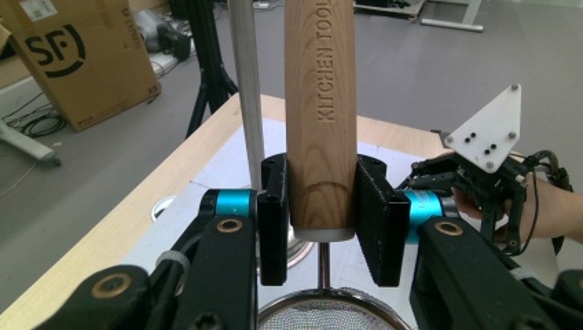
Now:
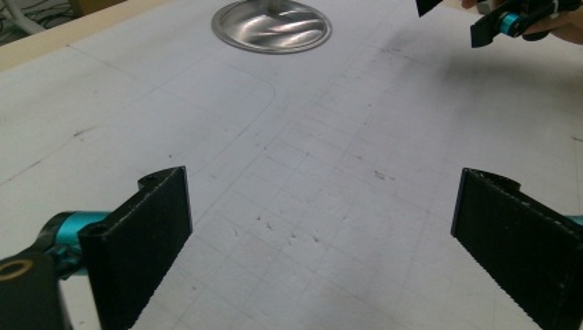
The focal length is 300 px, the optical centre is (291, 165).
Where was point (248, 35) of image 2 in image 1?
hidden
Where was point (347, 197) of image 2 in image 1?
out of view
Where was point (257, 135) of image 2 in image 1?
out of view
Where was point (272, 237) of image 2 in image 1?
out of view
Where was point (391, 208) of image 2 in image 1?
out of view
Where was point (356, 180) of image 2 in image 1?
out of view
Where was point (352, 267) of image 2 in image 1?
out of view
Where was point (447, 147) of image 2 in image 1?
out of view
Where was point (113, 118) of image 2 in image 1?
out of view
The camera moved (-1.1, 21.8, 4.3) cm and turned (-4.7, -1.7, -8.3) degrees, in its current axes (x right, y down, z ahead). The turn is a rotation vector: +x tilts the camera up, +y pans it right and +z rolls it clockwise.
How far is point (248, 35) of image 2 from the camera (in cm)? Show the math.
Same point in image 1: hidden, so can't triangulate
Depth ≈ 34.3 cm
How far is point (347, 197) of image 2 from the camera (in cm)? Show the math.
Same point in image 1: out of view, so can't triangulate
Depth ≈ 20.8 cm
